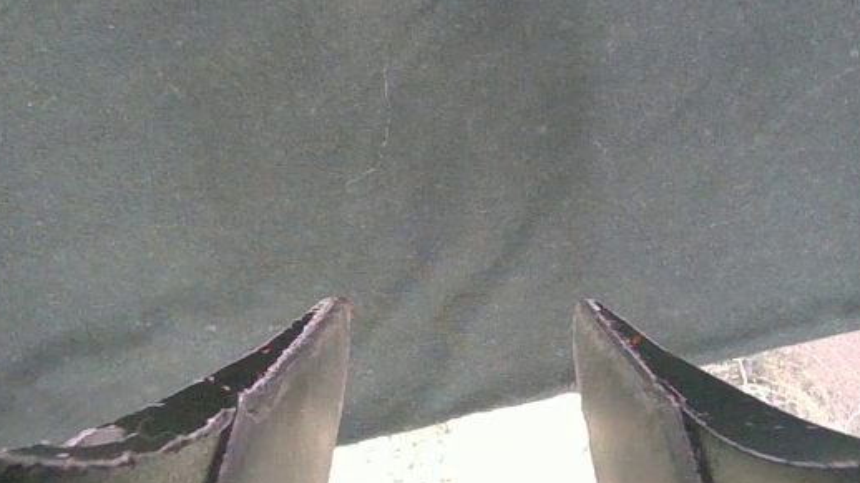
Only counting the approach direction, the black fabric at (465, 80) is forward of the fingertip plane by 6.9 cm.
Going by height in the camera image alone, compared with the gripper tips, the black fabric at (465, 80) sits higher.
